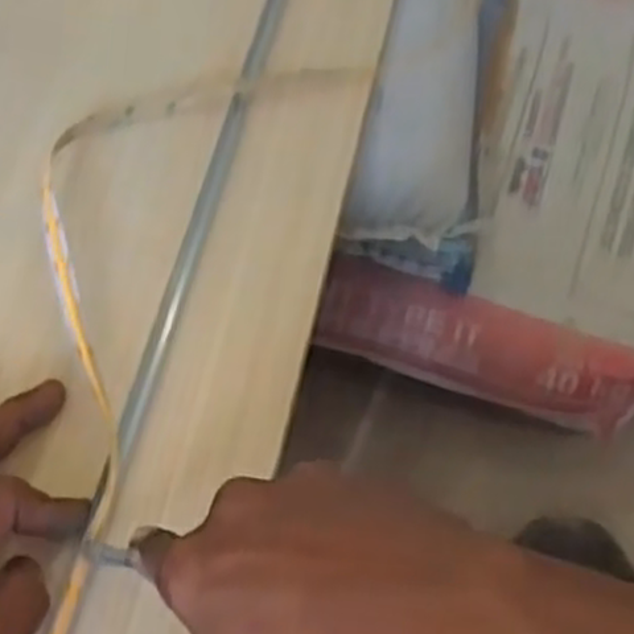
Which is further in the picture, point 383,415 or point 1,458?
point 383,415

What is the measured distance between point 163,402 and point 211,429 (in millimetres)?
27

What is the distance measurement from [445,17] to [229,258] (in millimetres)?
231

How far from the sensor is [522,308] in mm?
683

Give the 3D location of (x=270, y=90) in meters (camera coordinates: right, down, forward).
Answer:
(-0.027, -0.129, 0.540)

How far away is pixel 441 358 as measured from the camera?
0.702m

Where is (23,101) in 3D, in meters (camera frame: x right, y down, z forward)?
(-0.168, -0.123, 0.530)

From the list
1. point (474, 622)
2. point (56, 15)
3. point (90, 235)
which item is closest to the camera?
point (474, 622)

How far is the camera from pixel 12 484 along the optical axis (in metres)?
0.402

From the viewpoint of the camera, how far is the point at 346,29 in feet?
1.847

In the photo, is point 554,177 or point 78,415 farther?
point 554,177

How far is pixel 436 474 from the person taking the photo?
75.8 centimetres

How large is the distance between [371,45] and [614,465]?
39.6 centimetres

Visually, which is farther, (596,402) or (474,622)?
(596,402)

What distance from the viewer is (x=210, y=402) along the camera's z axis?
0.463m

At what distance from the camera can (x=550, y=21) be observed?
2.503 ft

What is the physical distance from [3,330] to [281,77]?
21.2 cm

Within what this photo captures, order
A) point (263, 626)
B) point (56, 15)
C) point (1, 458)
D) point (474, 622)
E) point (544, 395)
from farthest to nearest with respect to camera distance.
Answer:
point (544, 395) → point (56, 15) → point (1, 458) → point (263, 626) → point (474, 622)

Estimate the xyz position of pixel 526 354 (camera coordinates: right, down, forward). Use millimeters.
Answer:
(145, 25, 690)

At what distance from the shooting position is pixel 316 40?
0.558 metres

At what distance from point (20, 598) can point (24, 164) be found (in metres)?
0.244

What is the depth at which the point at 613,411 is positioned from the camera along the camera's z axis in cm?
72.0

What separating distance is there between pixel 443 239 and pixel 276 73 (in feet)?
0.491
